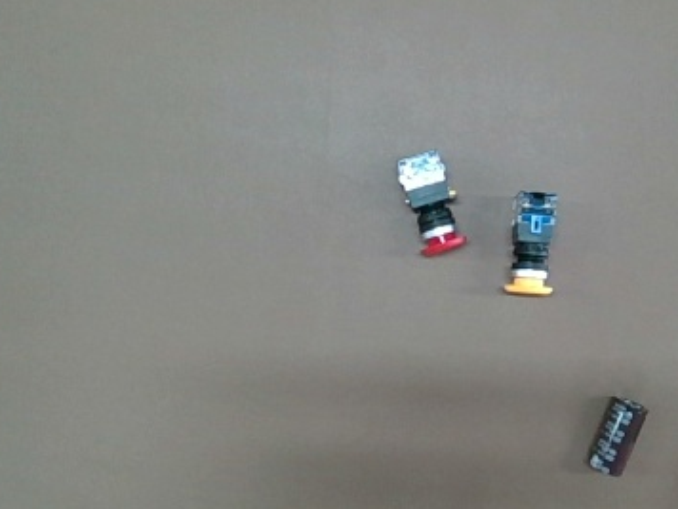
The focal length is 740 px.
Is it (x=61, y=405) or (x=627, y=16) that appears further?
(x=61, y=405)

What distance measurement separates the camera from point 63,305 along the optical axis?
2.111 ft

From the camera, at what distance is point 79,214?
0.639 meters

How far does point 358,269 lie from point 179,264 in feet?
0.486

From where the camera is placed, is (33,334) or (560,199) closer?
(560,199)

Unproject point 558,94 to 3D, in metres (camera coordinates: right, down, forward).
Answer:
(0.180, -0.131, 0.593)

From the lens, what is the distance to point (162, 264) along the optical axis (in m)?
0.633

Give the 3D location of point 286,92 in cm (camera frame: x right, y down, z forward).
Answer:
(-4.0, -13.1, 61.7)

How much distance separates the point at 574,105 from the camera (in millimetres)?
592

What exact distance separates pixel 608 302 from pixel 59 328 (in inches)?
18.10

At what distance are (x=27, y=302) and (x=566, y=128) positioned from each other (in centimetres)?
46.9

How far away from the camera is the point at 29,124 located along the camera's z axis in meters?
0.640

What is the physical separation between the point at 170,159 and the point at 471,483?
0.369 metres

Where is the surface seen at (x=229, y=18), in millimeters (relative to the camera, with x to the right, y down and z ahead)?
(-86, -189, 619)

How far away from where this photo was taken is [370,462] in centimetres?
62.2

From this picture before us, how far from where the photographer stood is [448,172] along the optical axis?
1.985 ft

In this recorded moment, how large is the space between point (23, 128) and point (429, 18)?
341 mm

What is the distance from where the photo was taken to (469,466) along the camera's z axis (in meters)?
0.613

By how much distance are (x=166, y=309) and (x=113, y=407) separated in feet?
0.313

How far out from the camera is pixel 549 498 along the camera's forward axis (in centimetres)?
60.7
